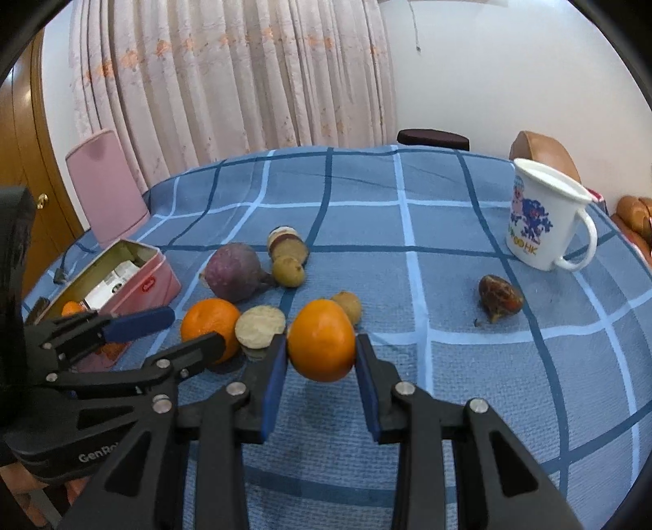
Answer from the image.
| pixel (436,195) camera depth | 11.8 inches |
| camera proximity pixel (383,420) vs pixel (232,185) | pixel (383,420) |
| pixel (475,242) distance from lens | 9.1 inches |
